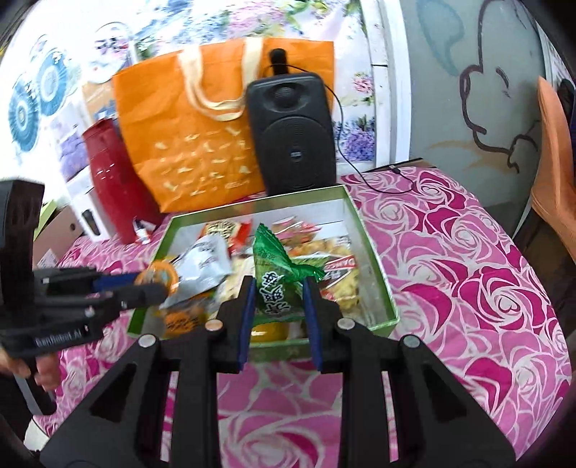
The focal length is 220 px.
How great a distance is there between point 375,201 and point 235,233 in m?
0.246

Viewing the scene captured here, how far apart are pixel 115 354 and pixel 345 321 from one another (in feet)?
1.098

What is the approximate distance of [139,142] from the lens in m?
0.335

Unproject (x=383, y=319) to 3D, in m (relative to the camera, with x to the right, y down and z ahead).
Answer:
(0.101, 0.089, 0.181)

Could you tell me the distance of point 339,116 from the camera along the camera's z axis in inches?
16.25

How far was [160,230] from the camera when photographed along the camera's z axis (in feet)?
1.451

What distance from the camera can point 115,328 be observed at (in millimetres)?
253

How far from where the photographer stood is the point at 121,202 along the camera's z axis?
0.398m

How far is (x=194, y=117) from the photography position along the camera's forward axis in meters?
0.348

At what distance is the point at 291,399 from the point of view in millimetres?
166

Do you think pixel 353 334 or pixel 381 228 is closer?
pixel 353 334

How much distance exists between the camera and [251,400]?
0.170 metres

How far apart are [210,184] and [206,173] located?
0.023 metres

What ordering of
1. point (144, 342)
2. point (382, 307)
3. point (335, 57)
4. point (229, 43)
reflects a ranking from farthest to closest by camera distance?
point (335, 57), point (229, 43), point (382, 307), point (144, 342)

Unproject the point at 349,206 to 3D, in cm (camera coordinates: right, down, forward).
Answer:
(9.6, -2.8, 28.9)

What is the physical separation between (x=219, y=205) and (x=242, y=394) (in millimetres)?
357
